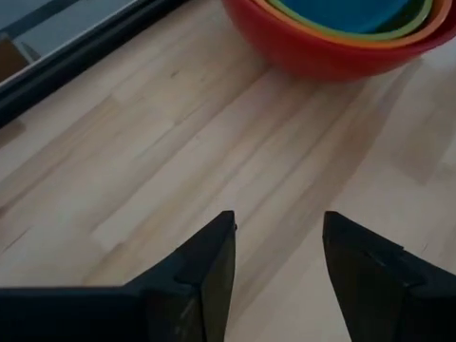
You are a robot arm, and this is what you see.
To grab the orange bowl at <370, 44>, do I steer left or right?
a: left
b: right
b

how far do the fingers have to go forward to get to the orange bowl at <370, 44>
a: 0.160 metres
b: 0.091 metres
a

How far is the orange bowl at <370, 44> displaced vertically from the end effector's aim, in the end effector frame?
a: down 0.069 metres
b: up 0.069 metres
b

